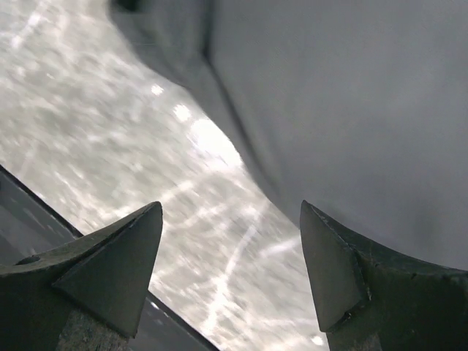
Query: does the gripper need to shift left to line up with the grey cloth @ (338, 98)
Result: no
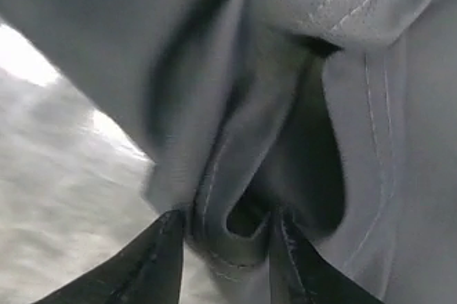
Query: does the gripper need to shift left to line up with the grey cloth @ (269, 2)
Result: no
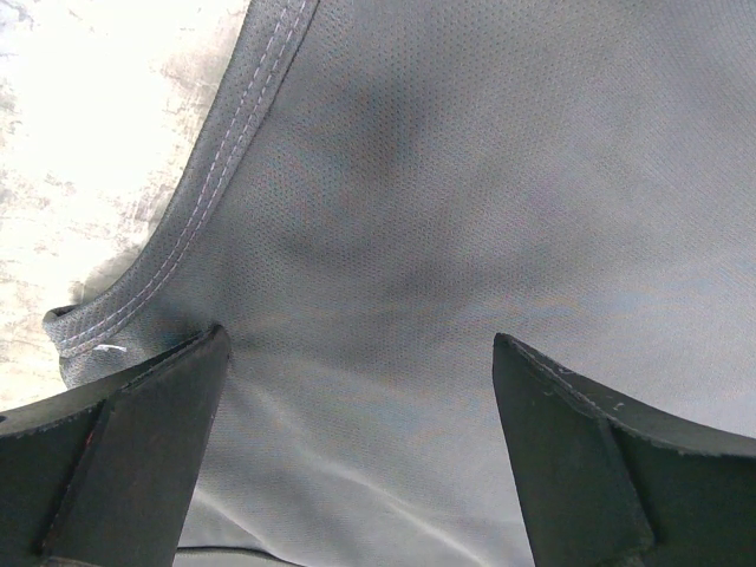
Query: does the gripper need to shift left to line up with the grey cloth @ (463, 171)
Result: no
